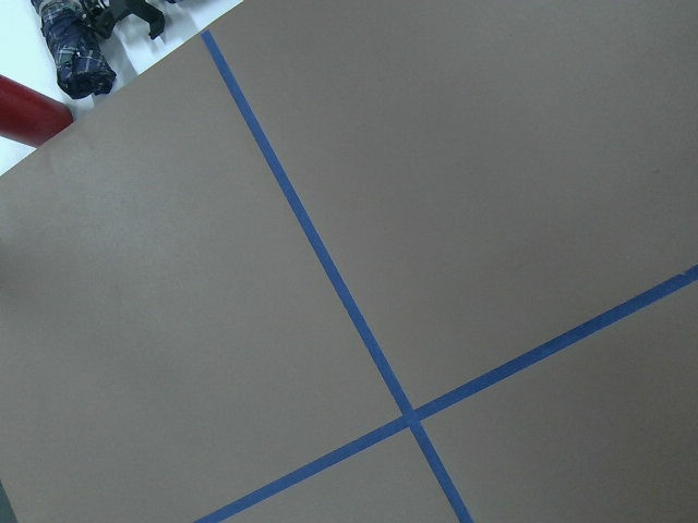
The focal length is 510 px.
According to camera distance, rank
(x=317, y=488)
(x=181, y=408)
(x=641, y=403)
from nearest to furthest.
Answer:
(x=641, y=403) → (x=317, y=488) → (x=181, y=408)

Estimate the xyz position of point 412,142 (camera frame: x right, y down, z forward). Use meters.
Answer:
(0.054, -0.104, 0.430)

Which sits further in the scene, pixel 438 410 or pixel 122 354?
pixel 122 354

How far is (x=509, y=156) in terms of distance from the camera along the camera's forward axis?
411 mm

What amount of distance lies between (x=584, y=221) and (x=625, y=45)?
0.466 ft

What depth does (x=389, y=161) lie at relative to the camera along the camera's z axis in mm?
433

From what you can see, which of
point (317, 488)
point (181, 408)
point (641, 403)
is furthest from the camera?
point (181, 408)

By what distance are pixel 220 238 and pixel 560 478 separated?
0.35 metres

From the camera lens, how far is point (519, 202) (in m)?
0.41

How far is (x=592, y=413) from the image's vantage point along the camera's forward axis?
0.39 metres

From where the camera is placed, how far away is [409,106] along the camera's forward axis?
0.43 meters

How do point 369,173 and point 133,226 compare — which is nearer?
point 369,173

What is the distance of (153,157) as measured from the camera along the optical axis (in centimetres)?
48.5

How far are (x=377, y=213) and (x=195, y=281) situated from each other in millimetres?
181

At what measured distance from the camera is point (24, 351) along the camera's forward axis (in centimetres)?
50.9

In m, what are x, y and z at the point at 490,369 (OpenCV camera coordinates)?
(0.113, 0.085, 0.407)

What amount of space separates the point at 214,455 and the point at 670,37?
51.2 centimetres

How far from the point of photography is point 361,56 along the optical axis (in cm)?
44.3

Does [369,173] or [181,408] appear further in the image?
[181,408]

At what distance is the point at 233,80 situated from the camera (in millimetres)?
470

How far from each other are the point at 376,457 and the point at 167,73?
1.319 ft

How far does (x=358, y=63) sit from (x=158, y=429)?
379 mm

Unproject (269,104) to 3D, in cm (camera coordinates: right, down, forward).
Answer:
(-7.2, -14.6, 46.1)
